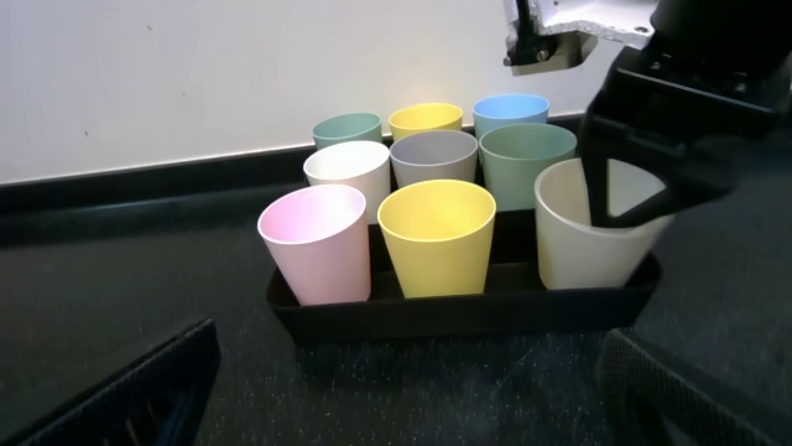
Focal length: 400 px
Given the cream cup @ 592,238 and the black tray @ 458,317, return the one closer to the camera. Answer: cream cup
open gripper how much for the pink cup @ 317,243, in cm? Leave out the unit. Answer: 6.7
